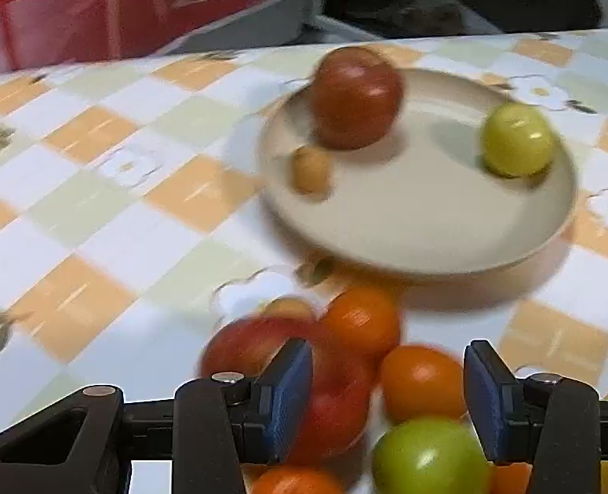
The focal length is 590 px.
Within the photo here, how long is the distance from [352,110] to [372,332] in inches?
5.93

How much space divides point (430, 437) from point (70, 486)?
0.510ft

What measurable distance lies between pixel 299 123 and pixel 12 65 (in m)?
0.642

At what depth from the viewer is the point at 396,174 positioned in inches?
14.30

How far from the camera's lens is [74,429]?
93 mm

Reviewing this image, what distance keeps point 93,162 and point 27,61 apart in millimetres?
575

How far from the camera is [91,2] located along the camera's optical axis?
851mm

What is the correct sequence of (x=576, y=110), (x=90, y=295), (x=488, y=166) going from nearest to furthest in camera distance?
1. (x=90, y=295)
2. (x=488, y=166)
3. (x=576, y=110)

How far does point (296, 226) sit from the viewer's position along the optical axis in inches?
11.97

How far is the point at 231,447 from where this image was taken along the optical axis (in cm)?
8.3

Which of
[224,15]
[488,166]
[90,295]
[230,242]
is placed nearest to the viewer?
[90,295]

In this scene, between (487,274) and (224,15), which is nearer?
(487,274)

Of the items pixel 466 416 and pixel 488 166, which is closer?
pixel 466 416

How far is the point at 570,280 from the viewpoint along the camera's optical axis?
30.8 cm

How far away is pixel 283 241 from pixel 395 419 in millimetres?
128

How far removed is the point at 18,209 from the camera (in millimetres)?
343

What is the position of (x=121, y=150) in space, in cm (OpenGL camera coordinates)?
(-12.6, 6.3, -38.3)

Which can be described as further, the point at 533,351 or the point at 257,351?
the point at 533,351

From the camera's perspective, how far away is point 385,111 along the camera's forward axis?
0.351m

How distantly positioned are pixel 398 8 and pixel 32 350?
51.72 inches

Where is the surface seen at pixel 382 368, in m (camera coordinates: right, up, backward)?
(0.033, -0.052, -0.246)

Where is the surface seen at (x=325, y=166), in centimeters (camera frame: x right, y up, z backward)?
(1.2, 4.7, -34.0)

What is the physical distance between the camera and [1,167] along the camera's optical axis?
0.371 meters
